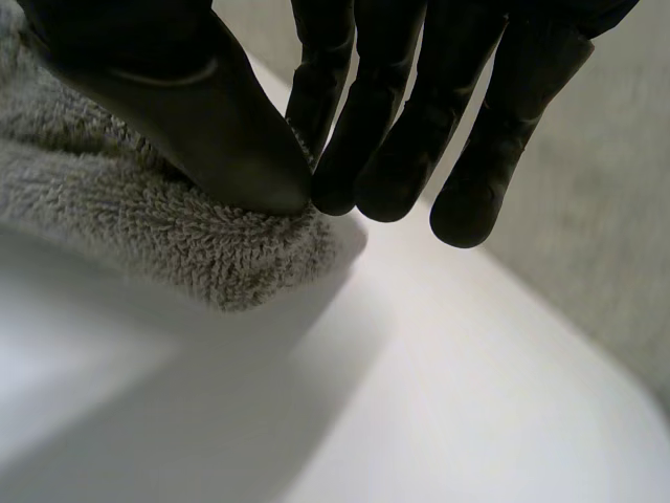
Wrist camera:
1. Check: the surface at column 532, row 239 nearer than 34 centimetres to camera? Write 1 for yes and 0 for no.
0
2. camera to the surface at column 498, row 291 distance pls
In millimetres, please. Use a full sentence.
The depth of the surface at column 498, row 291 is 515 millimetres.
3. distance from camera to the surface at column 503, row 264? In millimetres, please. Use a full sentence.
From the lens, the surface at column 503, row 264 is about 597 millimetres away.
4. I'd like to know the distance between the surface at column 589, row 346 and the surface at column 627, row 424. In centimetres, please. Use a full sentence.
The surface at column 589, row 346 and the surface at column 627, row 424 sit about 13.9 centimetres from each other.
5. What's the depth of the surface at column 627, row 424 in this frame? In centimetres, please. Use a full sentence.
The surface at column 627, row 424 is at a depth of 42.9 centimetres.
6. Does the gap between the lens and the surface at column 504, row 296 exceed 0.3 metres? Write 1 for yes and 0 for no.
1
